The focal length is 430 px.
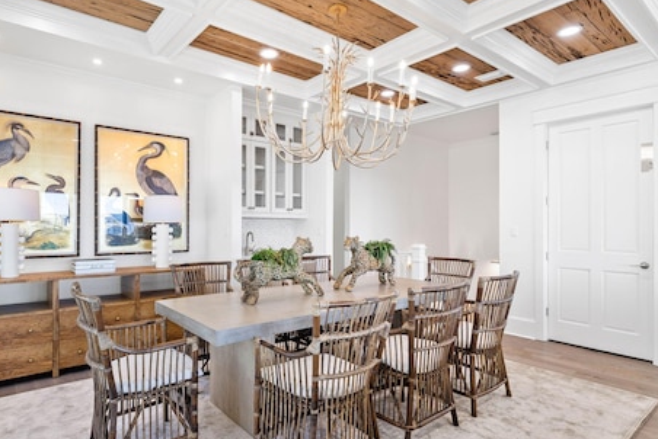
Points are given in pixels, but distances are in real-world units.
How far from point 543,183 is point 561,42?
152 cm

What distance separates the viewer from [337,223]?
6787 millimetres

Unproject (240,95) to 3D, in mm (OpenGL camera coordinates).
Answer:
(-931, 1300, -4436)

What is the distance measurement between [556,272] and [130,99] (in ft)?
15.9

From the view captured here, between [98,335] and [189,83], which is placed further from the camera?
[189,83]

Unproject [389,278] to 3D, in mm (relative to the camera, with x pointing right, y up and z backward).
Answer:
(485, -484, -3517)

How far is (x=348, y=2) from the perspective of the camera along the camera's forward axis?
10.2 feet

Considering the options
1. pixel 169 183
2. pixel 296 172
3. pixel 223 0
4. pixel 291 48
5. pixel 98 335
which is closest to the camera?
pixel 98 335

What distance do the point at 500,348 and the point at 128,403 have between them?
2506 millimetres

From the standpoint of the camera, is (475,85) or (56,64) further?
(475,85)

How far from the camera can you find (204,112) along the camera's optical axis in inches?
188

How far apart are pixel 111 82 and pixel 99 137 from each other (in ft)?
1.88

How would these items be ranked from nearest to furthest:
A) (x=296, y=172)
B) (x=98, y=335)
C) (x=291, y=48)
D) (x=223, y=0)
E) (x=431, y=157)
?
(x=98, y=335) < (x=223, y=0) < (x=291, y=48) < (x=296, y=172) < (x=431, y=157)

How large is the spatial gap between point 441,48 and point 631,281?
9.50 feet

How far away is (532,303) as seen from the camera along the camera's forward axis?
4.87 m

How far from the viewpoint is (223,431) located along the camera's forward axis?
257 centimetres

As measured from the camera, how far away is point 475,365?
301 cm

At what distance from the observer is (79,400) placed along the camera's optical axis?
2.93m

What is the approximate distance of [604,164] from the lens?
4.45 metres

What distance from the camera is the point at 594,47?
401 centimetres

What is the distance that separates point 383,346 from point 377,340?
86 mm

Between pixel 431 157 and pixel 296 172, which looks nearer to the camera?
pixel 296 172

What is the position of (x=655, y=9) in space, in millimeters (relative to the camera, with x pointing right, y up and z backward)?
(2270, 1467, -3115)
